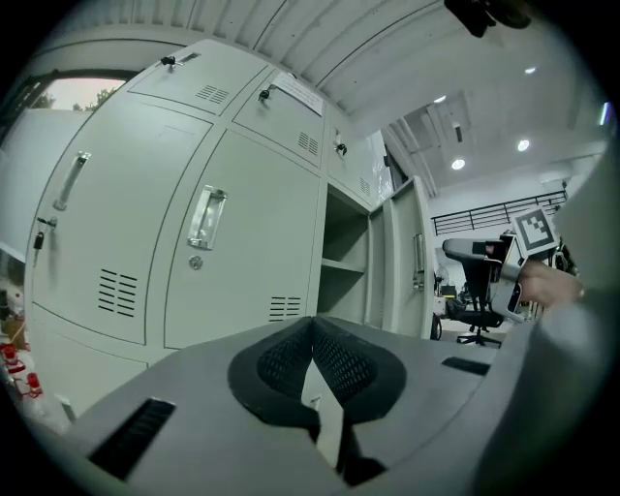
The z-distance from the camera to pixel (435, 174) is 399.0 cm.
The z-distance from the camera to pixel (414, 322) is 28.0 cm.
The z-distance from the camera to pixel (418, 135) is 316.7 cm.
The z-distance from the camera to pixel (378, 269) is 49.9 cm.
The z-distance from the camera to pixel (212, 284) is 21.4 cm.
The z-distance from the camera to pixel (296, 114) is 38.6 cm.
